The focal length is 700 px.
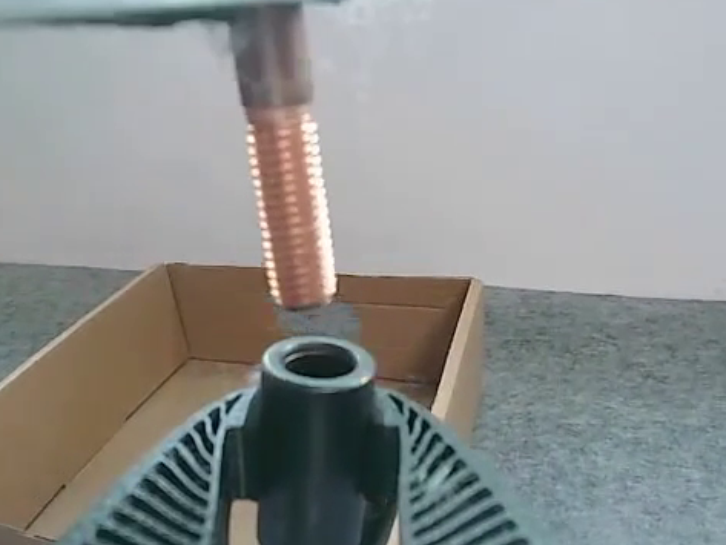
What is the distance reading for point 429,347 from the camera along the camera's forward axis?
0.373 meters

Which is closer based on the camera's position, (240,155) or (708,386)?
(708,386)

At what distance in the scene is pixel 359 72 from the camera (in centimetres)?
43.3

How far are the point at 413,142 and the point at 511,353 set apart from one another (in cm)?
14.7

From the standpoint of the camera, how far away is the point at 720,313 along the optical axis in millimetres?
418

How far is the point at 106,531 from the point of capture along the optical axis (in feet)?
0.291

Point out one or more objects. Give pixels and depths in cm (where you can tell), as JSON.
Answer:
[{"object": "sleeve", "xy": [316, 462], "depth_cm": 11.1}, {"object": "bolt", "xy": [287, 201]}]

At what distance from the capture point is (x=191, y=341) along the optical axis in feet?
1.386

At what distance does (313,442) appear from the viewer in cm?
11.0

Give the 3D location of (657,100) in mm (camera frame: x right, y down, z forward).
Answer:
(166, -97, 391)

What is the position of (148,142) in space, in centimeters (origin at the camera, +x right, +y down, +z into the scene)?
(-15.1, -9.2, 49.7)

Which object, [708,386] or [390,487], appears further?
[708,386]

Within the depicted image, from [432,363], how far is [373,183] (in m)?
0.143

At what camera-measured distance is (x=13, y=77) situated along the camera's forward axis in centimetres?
50.3

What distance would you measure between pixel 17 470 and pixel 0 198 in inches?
12.81

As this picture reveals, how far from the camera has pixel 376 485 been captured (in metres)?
0.115

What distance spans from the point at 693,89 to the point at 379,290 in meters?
0.205

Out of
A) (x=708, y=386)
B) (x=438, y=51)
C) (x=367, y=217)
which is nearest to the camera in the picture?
(x=708, y=386)
